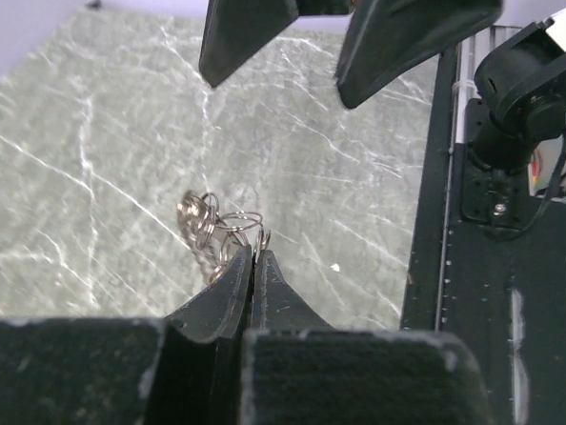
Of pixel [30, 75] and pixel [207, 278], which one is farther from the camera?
pixel [30, 75]
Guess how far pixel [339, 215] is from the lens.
about 430 millimetres
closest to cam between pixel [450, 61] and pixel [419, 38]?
pixel [419, 38]
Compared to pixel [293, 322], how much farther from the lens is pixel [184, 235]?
about 349 millimetres
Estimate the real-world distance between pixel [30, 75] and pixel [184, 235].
about 459 millimetres
